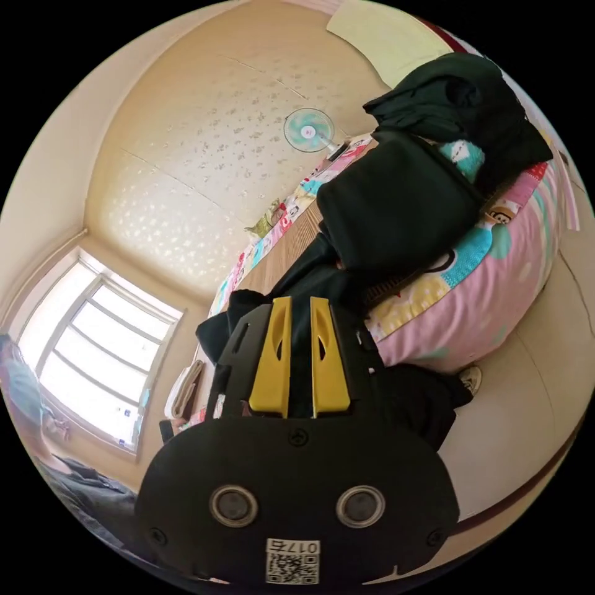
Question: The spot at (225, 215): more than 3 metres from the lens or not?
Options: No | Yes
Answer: No

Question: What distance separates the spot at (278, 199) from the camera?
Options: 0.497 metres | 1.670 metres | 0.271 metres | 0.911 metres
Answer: 1.670 metres

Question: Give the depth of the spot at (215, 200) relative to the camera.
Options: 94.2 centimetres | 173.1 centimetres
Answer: 173.1 centimetres

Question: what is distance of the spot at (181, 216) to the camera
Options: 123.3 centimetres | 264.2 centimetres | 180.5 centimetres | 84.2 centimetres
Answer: 180.5 centimetres

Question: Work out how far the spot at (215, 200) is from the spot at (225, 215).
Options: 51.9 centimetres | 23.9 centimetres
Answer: 23.9 centimetres

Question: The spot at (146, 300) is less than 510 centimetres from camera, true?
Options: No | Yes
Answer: Yes

